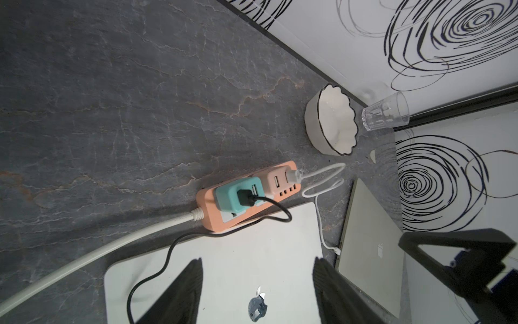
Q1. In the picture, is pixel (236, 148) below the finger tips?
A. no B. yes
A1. A

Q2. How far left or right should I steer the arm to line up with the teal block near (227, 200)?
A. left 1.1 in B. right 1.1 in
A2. A

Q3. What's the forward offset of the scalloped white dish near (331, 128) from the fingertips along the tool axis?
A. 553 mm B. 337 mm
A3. B

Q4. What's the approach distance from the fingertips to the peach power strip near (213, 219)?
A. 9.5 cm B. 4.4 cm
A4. A

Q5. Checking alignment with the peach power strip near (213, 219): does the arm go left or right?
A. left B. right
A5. A

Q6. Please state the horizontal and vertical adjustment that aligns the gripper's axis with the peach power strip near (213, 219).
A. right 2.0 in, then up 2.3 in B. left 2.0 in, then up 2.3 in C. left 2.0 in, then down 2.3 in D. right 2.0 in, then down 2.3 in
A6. C

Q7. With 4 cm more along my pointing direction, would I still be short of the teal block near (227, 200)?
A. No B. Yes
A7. B

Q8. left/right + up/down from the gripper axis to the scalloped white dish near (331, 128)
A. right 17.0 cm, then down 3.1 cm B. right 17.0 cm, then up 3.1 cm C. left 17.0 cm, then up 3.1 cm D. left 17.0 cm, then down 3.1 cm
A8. A

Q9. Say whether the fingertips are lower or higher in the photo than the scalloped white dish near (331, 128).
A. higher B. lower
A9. B

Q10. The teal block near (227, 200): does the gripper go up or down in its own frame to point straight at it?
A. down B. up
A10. A

